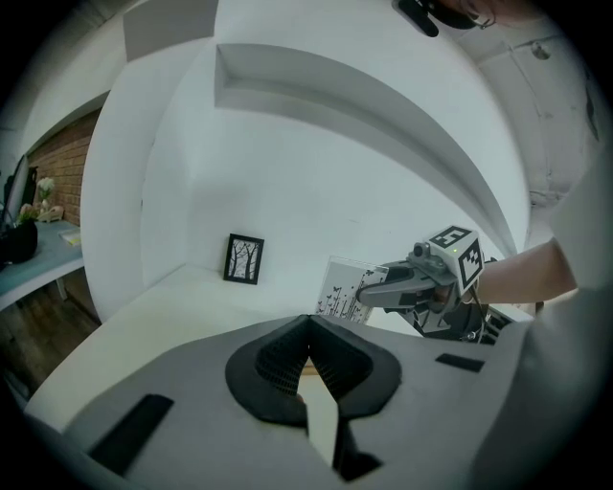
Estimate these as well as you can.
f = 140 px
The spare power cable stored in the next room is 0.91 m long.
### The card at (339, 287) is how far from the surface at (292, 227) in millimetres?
The distance is about 323 millimeters.

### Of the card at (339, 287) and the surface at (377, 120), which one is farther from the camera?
That's the surface at (377, 120).

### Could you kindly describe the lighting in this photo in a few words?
Fairly bright, with dark corners.

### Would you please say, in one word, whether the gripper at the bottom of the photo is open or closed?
Open

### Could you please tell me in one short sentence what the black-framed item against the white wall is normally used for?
It is normally used to display a picture or artwork.

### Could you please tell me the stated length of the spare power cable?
It is 0.91 m.

